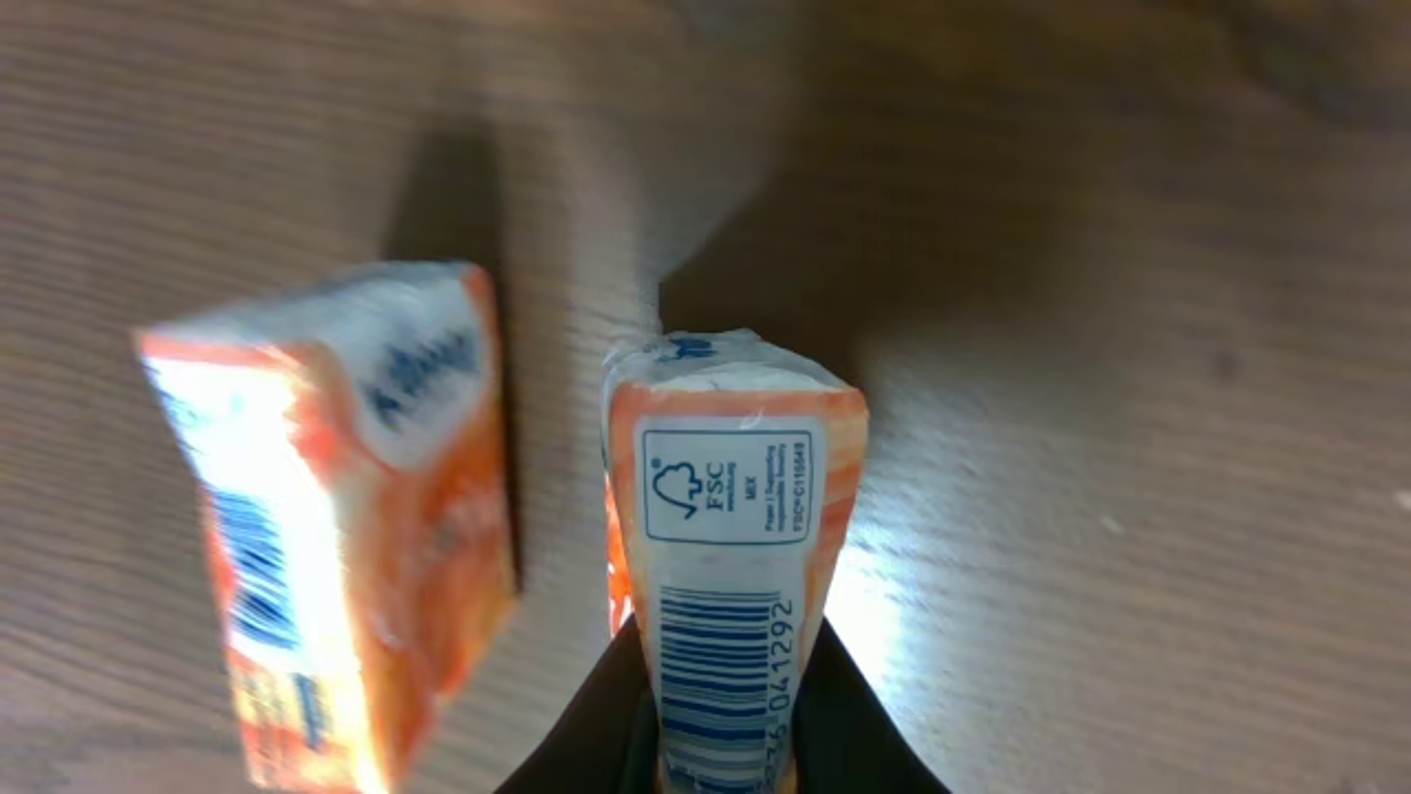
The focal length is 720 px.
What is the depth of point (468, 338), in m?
0.121
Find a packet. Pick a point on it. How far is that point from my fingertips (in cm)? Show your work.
Where the fingertips would meet: pixel (704, 651), depth ≈ 9.5 cm
Packet: pixel (325, 384), depth ≈ 8.6 cm
Ahead = object depth − fingertip depth = 8.6 − 9.5 = -0.9 cm
Right of the fingertips ≈ -4.6 cm
Down from the fingertips ≈ -3.5 cm
Distance = √(ahead² + right² + down²) = √((-0.9)² + (-4.6)² + (-3.5)²) = 5.8 cm
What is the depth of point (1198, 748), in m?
0.134
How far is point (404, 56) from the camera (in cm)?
12.0
